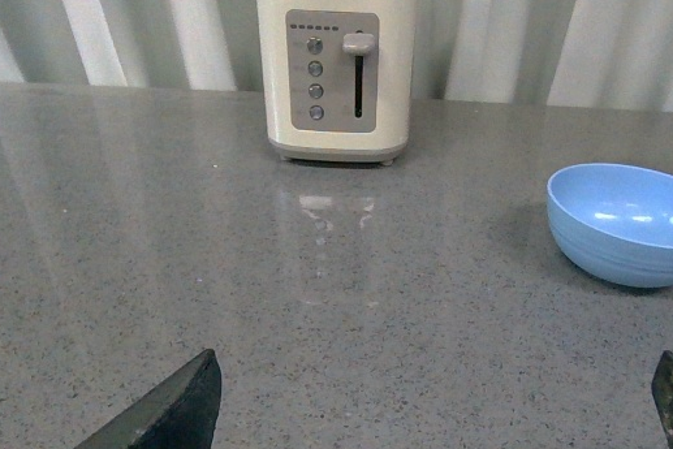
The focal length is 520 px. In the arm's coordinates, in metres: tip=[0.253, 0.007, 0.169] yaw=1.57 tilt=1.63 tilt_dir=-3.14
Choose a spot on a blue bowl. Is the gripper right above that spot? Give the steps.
Blue bowl: pixel (639, 227)
Spot straight below the gripper: below the picture
Gap right in the picture ≈ 0.208 m
Gap up in the picture ≈ 0.317 m
Picture right, in the arm's axes = (cos(yaw), sin(yaw)) = (cos(1.57), sin(1.57)) = (0.001, 1.000)
Picture up, in the arm's axes = (-sin(yaw), cos(yaw)) = (-1.000, 0.001)
Move = gap right * picture right + gap up * picture up = 0.208 * (0.001, 1.000) + 0.317 * (-1.000, 0.001) = (-0.317, 0.208) m
New position = tip + move = (0.253, 0.007) + (-0.317, 0.208) = (-0.064, 0.215) m
Length of the move = sqrt((-0.317)^2 + 0.208^2) = 0.379 m
Lined up (within 0.02 m)? 0.379 >= 0.02, so no
